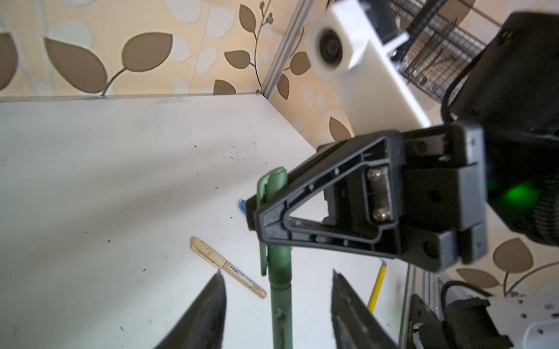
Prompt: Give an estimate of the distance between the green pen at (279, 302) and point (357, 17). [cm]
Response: 14.8 cm

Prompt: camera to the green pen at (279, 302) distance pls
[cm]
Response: 10.1 cm

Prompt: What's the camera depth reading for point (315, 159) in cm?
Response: 11.7 cm

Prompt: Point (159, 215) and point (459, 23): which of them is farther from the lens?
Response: Point (459, 23)

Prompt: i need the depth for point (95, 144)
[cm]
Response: 32.4 cm

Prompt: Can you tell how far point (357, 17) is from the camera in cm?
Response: 10.6 cm

